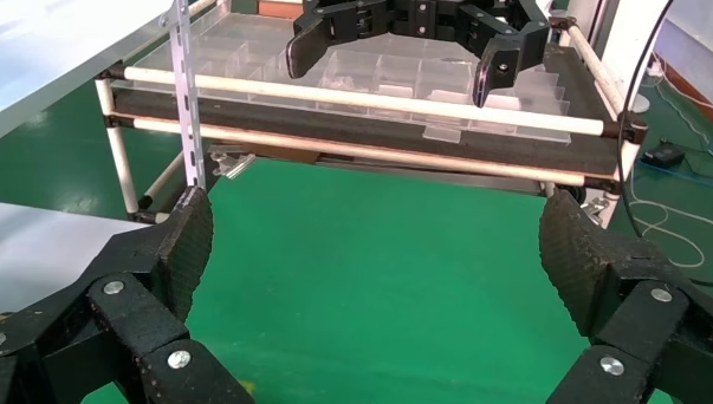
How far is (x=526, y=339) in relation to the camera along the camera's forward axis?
1.990 ft

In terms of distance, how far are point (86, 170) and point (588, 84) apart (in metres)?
2.012

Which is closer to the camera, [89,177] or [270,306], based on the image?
[270,306]

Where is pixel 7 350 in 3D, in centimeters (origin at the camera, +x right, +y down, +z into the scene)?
(-6.2, 2.6, 9.1)

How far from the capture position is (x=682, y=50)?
334.5 cm

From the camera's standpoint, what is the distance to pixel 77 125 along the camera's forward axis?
2.517 metres

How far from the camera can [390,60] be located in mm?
1251

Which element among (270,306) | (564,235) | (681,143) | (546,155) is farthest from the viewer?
(681,143)

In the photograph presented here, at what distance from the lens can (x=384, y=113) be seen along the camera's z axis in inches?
43.23

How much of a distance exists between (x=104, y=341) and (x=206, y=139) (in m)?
1.086

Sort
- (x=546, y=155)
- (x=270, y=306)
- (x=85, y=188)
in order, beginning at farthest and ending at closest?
1. (x=85, y=188)
2. (x=546, y=155)
3. (x=270, y=306)

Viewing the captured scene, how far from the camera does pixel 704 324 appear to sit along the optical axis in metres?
0.106

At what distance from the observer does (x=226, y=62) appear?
123.4 cm

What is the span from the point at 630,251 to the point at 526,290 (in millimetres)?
575

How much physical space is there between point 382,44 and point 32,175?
171.0 cm

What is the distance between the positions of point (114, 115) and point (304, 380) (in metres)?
0.854

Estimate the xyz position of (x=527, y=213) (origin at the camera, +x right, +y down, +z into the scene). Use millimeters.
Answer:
(267, 17, 807)

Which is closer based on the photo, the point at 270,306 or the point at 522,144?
the point at 270,306

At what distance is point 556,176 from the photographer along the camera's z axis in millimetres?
1007

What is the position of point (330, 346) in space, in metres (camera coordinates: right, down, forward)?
(-0.029, 0.161, 0.580)

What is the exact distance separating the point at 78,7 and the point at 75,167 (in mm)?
1884

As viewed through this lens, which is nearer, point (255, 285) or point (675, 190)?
point (255, 285)

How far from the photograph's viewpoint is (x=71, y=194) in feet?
6.872
